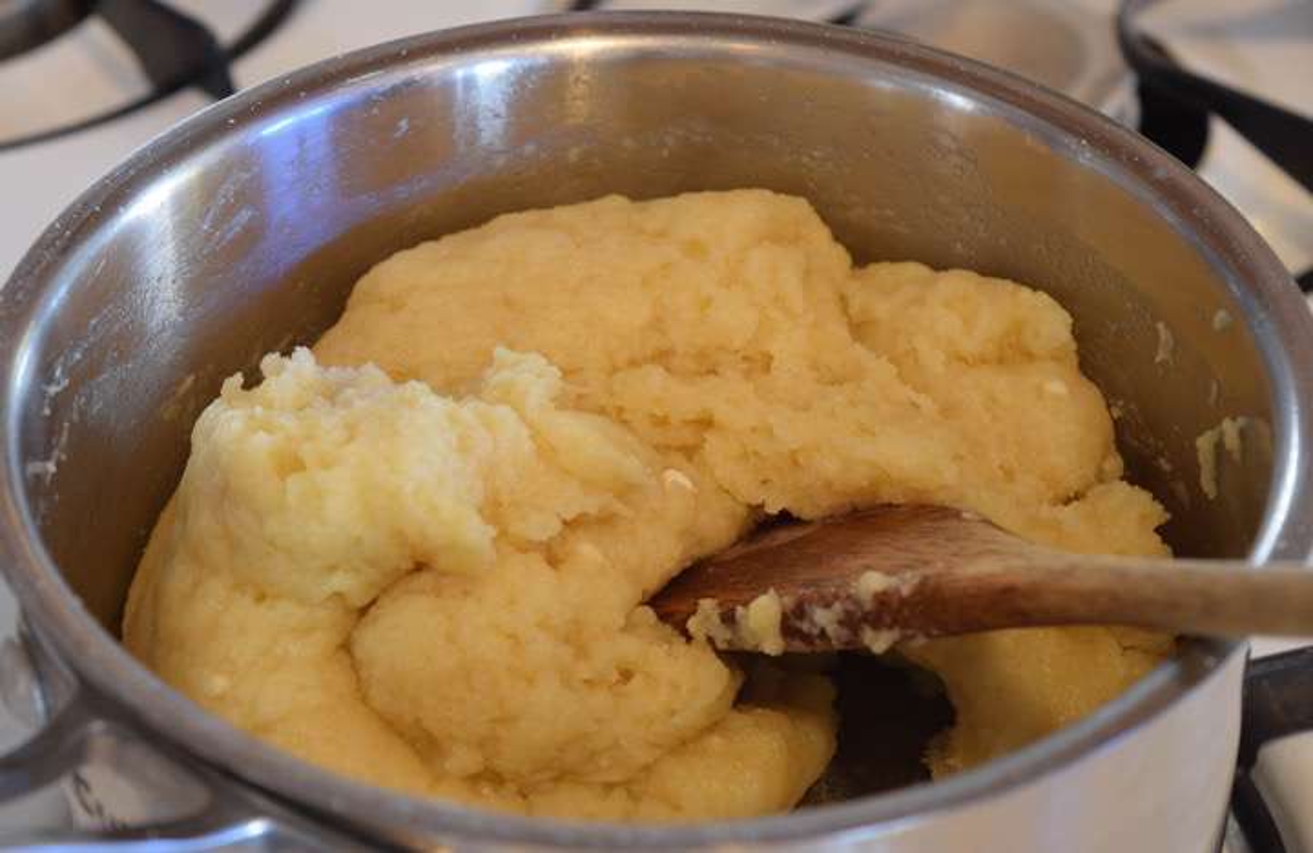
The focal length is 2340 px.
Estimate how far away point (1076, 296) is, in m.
0.40
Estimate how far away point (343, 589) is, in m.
0.36
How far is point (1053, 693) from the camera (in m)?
0.35
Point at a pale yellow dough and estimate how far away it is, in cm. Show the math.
Position in the image: (599, 483)
Endpoints: (132, 593), (1109, 425)
Size in the image = sqrt((1109 - 132)**2 + (593 - 425)**2) = 991 px
Physical size ~ 15.5 cm
Depth = focal length * physical size / size in the image = 2340 * 15.5 / 991 = 36.6 cm
